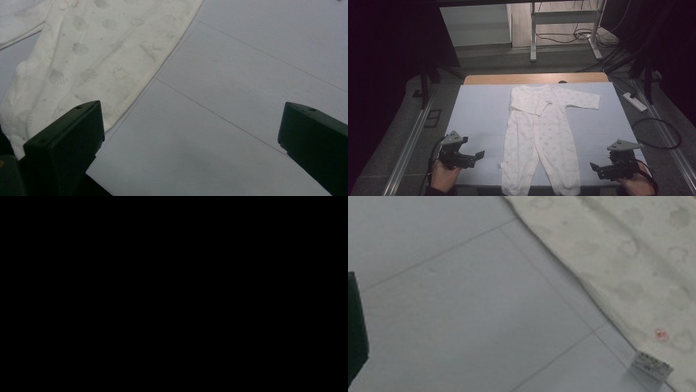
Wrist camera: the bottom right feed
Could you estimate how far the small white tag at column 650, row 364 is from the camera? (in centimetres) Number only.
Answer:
18.6
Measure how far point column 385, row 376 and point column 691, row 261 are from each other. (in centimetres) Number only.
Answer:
20.7
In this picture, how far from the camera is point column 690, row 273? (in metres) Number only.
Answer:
0.239
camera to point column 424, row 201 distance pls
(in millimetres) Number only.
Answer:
240
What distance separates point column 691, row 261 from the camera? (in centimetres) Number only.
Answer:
24.5
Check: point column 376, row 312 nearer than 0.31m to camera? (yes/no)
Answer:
yes
